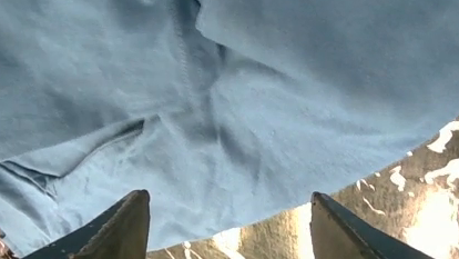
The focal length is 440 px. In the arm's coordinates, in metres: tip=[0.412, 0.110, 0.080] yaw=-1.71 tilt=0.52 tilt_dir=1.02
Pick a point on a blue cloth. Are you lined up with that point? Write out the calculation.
Blue cloth: at (228, 43)
Going straight down, the gripper lands at: (294, 106)
Gap right in the image ≈ -0.025 m
Gap up in the image ≈ 0.031 m
Image right, in the arm's axes = (cos(yaw), sin(yaw)) = (cos(-1.71), sin(-1.71)) = (-0.139, -0.990)
Image up, in the arm's axes = (-sin(yaw), cos(yaw)) = (0.990, -0.139)
Move = gap right * image right + gap up * image up = -0.025 * (-0.139, -0.990) + 0.031 * (0.990, -0.139) = (0.034, 0.020) m
Goal = tip + move = (0.412, 0.110) + (0.034, 0.020) = (0.446, 0.130) m
Length of the move = sqrt(0.034^2 + 0.020^2) = 0.039 m
Lined up (within 0.02 m)? 0.039 >= 0.02, so no
